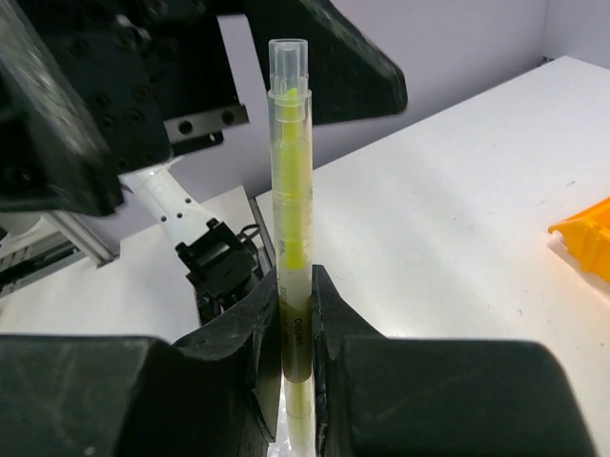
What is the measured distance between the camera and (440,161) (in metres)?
0.647

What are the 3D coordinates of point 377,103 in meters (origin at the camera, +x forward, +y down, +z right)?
(0.115, -0.038, 0.020)

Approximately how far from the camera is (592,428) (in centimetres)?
33.3

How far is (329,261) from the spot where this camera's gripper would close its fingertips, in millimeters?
417

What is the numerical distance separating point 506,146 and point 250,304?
0.642 metres

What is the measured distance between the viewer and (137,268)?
68.0cm

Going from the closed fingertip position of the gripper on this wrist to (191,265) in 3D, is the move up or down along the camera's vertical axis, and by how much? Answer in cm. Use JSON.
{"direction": "down", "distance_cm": 2.6}

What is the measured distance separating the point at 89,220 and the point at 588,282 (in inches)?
31.07

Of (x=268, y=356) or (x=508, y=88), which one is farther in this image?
(x=508, y=88)

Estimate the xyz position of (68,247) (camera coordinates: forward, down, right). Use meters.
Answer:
(0.810, 0.047, -0.536)

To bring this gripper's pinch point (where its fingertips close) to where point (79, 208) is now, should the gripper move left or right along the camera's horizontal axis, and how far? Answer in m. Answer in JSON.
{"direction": "left", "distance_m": 0.047}

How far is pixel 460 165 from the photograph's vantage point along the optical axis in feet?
2.047

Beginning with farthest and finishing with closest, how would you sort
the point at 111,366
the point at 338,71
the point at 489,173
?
the point at 489,173
the point at 338,71
the point at 111,366

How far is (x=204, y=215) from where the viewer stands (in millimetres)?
449

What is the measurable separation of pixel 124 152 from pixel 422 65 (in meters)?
0.722

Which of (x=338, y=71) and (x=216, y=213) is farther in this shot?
(x=216, y=213)

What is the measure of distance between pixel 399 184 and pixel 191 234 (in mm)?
360

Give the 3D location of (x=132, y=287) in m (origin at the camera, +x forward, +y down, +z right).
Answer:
(0.649, 0.107, -0.315)

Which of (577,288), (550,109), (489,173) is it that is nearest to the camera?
(577,288)

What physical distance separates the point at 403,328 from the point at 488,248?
16.3 centimetres

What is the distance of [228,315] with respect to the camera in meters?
0.093

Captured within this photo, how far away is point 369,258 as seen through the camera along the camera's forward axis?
0.546 m

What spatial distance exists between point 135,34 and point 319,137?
62.2 cm

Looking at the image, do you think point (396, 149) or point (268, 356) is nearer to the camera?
point (268, 356)

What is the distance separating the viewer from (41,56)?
0.254ft

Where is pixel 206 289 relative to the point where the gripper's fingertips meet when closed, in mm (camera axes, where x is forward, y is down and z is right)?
(283, 55, -118)

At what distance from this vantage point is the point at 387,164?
0.684 m
